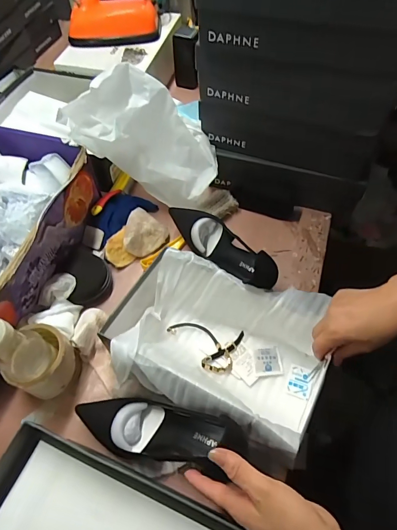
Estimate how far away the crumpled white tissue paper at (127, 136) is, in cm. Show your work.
Opposite edges: (60, 108), (199, 204)
True span ~ 29.7 cm
Span in pixels = sqrt((199 - 60)**2 + (204 - 108)**2) = 169 px
Focal length ~ 360 px
Depth = focal length * true span / span in pixels = 360 * 29.7 / 169 = 63.3 cm
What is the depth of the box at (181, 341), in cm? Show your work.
Opposite edges: (107, 320), (319, 393)
True span ~ 32.9 cm
Span in pixels = sqrt((319 - 107)**2 + (393 - 320)**2) = 224 px
Depth = focal length * true span / span in pixels = 360 * 32.9 / 224 = 52.9 cm
